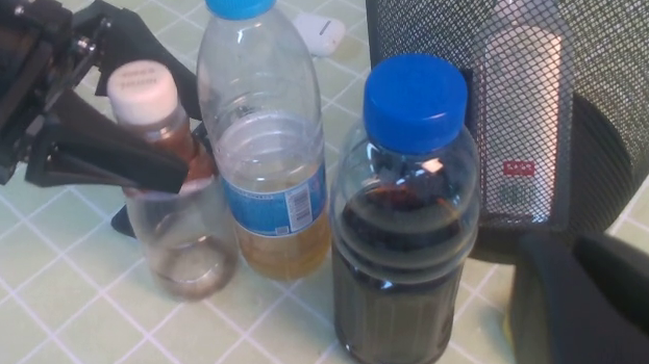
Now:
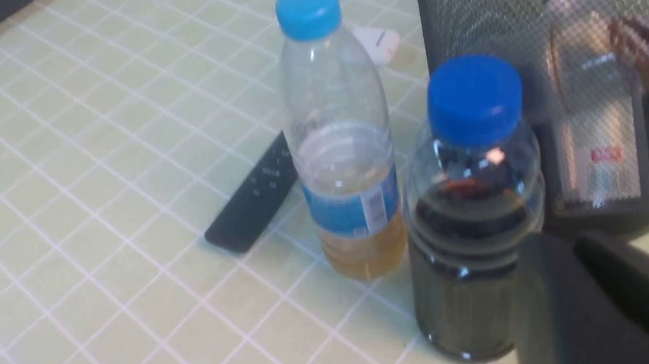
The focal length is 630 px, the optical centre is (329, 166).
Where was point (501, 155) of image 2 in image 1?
[439, 164]
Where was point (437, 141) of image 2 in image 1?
[370, 144]
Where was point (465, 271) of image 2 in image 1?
[388, 284]
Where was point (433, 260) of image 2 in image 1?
[357, 270]
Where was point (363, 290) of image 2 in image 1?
[280, 292]
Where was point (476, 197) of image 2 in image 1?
[407, 207]
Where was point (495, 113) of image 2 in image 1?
[436, 120]
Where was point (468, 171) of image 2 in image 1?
[401, 179]
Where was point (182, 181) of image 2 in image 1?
hidden
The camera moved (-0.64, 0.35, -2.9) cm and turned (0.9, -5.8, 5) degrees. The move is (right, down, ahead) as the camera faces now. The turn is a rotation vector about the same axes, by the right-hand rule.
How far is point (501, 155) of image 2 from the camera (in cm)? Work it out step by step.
Same point in image 1: (439, 164)
Lens distortion: small
Corrected for the turn = (439, 164) rotated by (-0.9, 5.8, -5) degrees = (506, 161)
Disparity in y = 161 - 155 = 6 px, too small to triangulate
Estimated depth: about 29.9 cm
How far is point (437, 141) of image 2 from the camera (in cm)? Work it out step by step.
Same point in image 1: (370, 144)
Lens distortion: small
Corrected for the turn = (370, 144) rotated by (-0.9, 5.8, -5) degrees = (433, 147)
Disparity in y = 147 - 141 = 6 px, too small to triangulate
Estimated depth: about 30.4 cm
